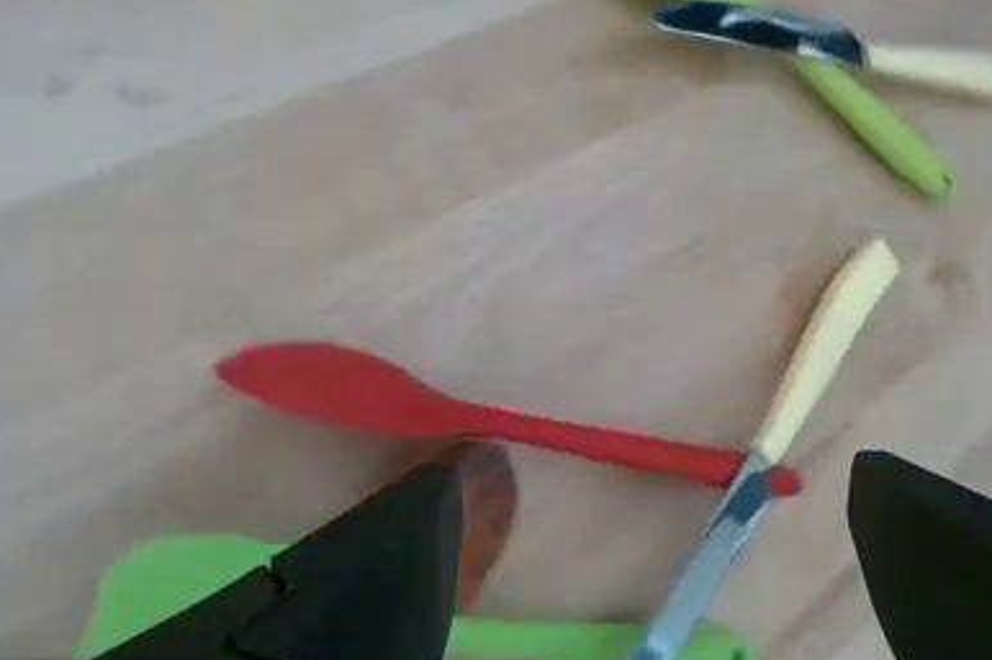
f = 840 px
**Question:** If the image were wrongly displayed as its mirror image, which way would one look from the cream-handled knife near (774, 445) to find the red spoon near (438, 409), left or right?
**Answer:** right

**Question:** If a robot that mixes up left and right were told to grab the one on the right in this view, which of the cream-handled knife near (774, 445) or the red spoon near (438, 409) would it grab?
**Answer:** the red spoon

